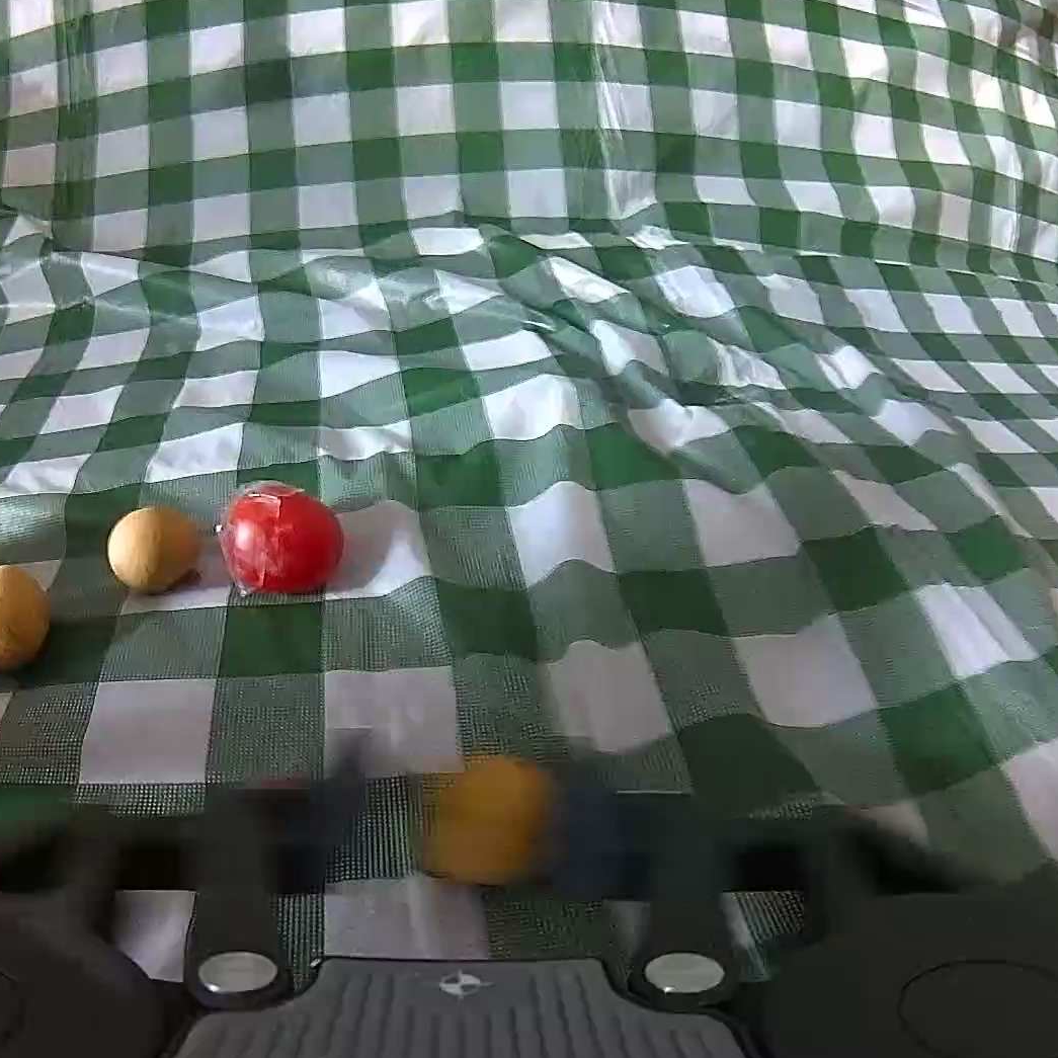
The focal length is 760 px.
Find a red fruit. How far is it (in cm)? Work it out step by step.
Position in the image: (282, 539)
Edge pixels: (219, 534), (342, 540)
Size in the image = √((342 − 219)² + (540 − 534)²) = 123 px
Real size ≈ 3.4 cm
Distance from the camera = focal length × real size ÷ size in the image = 760 × 3.4 ÷ 123 = 21.0 cm
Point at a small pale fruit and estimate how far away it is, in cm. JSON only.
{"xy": [7, 606], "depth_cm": 17.5}
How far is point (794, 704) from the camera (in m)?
0.168
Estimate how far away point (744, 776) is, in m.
0.153
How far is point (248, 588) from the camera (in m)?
0.201
